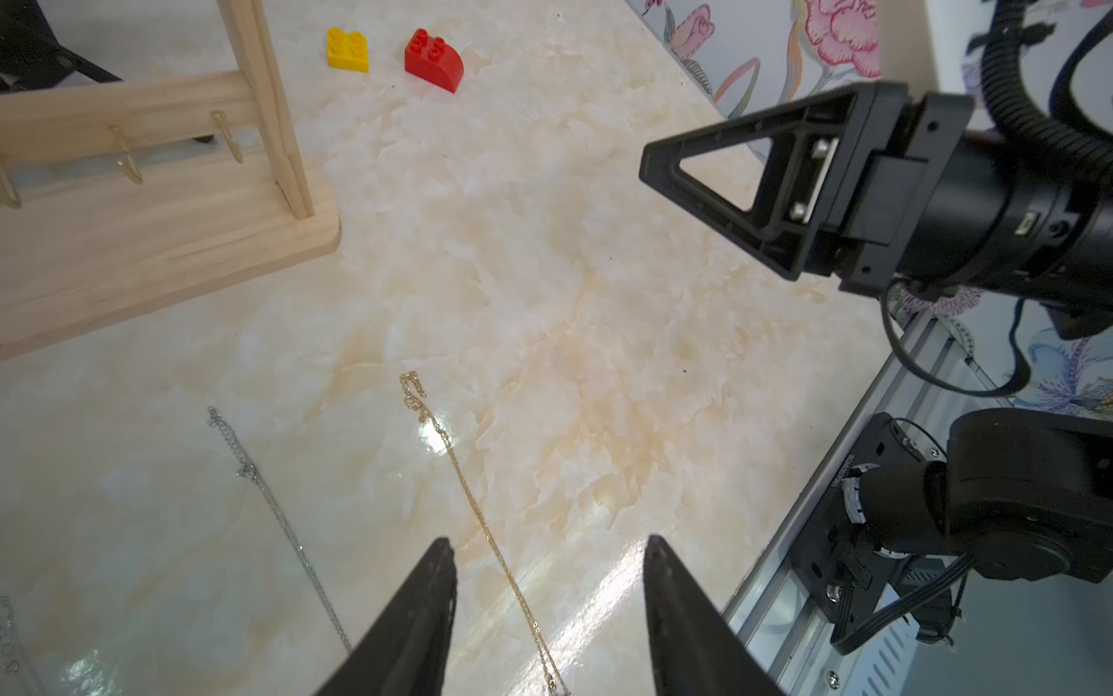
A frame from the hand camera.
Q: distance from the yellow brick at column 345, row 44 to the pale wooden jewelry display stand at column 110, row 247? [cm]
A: 23.4 centimetres
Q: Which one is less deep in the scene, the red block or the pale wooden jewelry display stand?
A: the pale wooden jewelry display stand
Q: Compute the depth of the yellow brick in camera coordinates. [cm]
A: 33.8 centimetres
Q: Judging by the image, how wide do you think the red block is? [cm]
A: 3.6 centimetres
